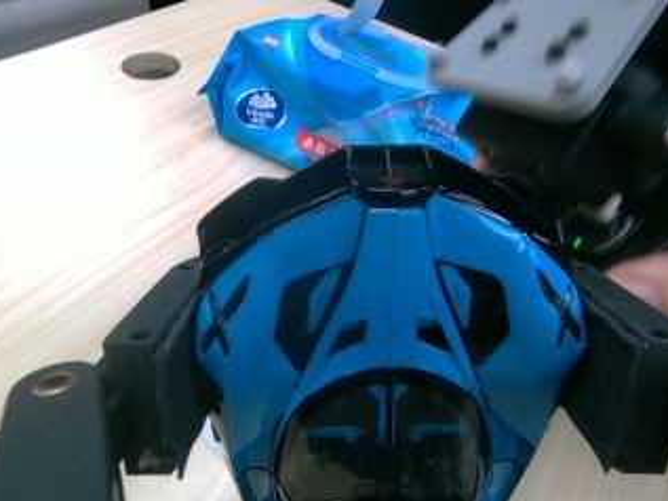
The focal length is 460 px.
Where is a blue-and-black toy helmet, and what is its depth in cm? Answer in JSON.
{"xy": [386, 342], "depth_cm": 6.8}
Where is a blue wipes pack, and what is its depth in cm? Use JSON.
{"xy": [312, 89], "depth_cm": 29.2}
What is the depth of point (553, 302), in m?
0.07
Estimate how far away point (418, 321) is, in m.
0.07
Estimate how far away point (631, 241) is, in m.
0.13
